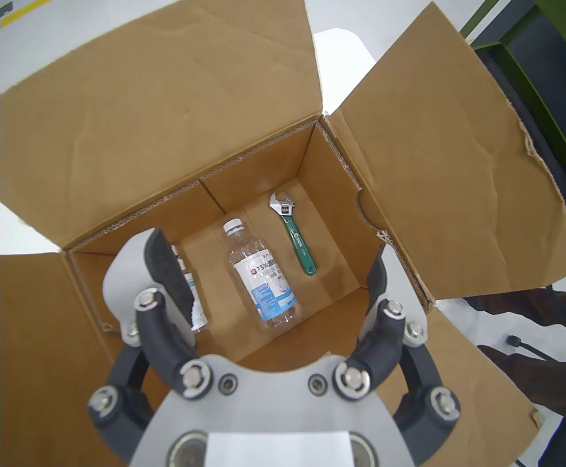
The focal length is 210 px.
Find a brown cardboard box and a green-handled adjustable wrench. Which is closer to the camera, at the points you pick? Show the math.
Brown cardboard box: at (171, 166), depth ≈ 17.0 cm
Green-handled adjustable wrench: at (284, 208), depth ≈ 30.2 cm
Depths: 17.0 < 30.2
Answer: brown cardboard box
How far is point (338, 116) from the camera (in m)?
0.207
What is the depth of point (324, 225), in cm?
31.6
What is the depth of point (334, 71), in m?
0.327
